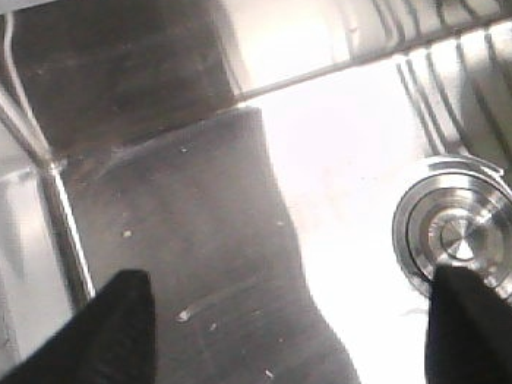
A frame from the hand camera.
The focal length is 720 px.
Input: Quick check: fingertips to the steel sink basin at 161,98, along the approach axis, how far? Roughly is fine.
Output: 0.30 m
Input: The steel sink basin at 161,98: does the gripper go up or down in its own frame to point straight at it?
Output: Down
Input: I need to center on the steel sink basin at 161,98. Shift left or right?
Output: Left
